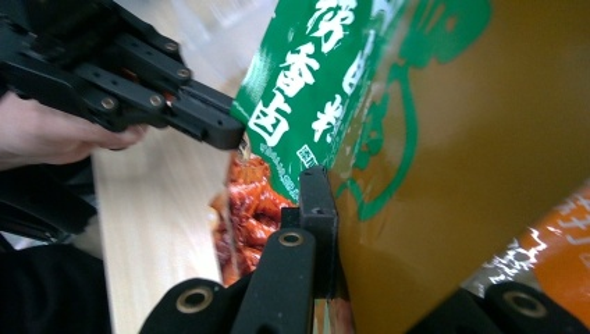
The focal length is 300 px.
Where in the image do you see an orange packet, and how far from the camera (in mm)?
[564, 247], 113 mm

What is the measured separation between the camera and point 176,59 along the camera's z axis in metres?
0.191

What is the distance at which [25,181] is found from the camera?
17.61 inches

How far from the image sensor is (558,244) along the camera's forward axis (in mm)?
114

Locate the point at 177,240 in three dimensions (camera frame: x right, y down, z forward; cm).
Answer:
(-9.2, 5.7, 23.7)

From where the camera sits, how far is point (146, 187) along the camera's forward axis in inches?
11.03

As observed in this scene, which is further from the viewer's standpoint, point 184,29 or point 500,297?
point 184,29

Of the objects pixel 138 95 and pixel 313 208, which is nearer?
pixel 313 208

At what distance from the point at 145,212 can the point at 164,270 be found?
0.064 m

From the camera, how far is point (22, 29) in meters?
0.154

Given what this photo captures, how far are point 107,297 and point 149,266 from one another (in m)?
0.131

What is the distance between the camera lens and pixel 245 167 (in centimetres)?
15.9

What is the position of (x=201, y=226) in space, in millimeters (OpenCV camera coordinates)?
(-72, 45, 235)

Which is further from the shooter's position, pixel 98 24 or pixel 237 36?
pixel 237 36

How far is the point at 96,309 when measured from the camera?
0.300 meters

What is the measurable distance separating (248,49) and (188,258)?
0.188 meters

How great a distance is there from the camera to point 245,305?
0.175ft

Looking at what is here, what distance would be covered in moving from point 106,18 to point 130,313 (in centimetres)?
20.1
